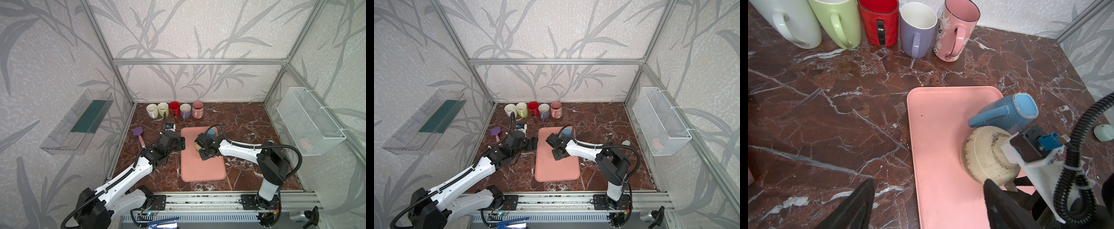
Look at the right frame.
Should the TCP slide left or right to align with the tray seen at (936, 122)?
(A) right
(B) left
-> A
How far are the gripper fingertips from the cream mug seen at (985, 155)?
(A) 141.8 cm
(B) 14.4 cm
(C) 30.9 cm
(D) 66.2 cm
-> B
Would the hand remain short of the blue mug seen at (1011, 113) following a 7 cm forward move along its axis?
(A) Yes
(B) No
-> A
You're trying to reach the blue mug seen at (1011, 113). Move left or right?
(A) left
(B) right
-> B
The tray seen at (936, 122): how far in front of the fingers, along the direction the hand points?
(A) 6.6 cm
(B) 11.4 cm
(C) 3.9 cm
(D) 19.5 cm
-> D
